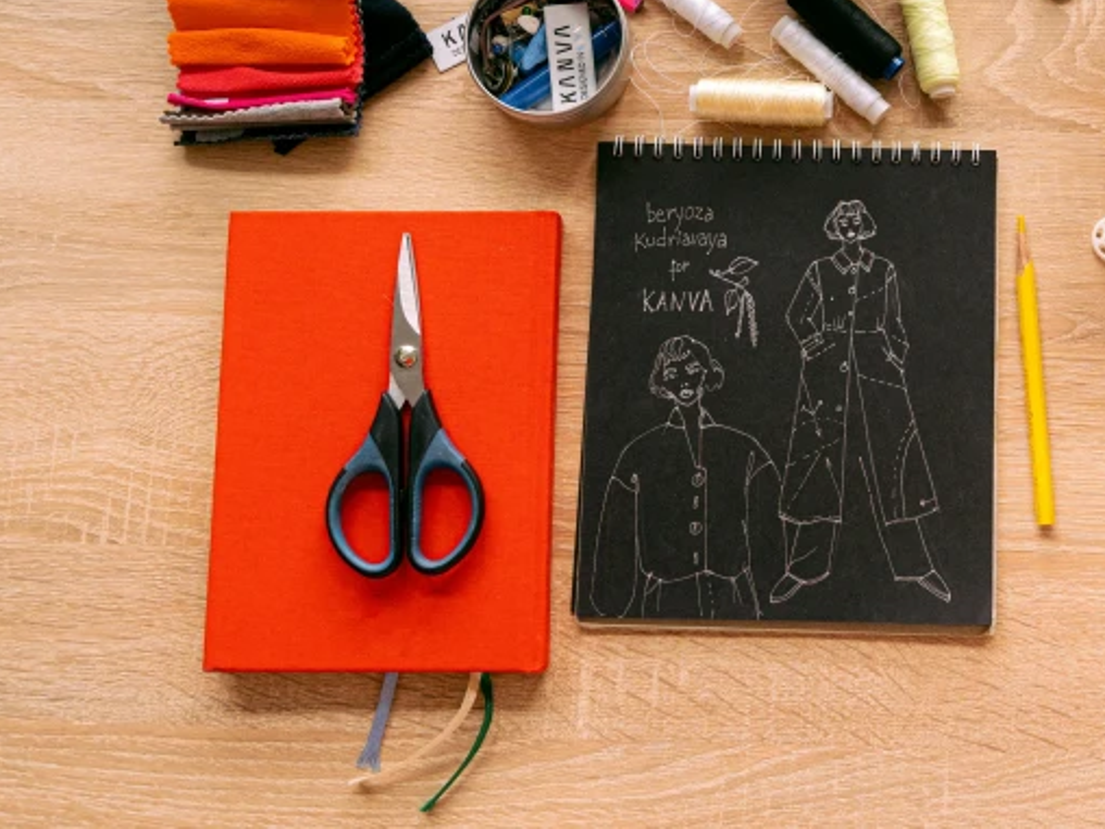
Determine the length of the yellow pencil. 0.146 meters
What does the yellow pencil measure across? 0.008 meters
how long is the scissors 0.159 meters
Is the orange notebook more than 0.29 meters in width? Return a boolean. False
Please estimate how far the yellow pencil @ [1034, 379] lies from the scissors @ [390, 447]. 0.304 meters
